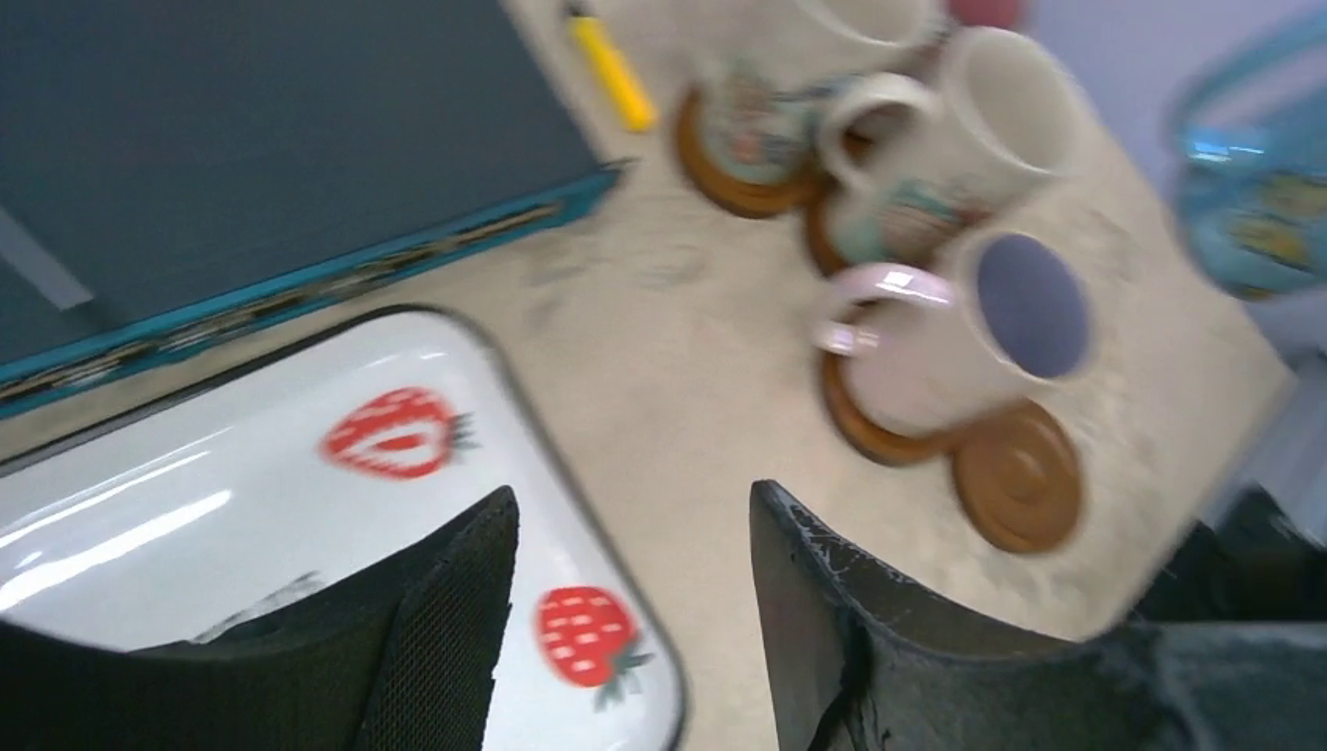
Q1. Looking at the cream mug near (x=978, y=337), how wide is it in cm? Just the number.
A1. 8.5

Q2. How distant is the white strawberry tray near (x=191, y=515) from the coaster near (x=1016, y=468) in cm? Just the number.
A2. 47.4

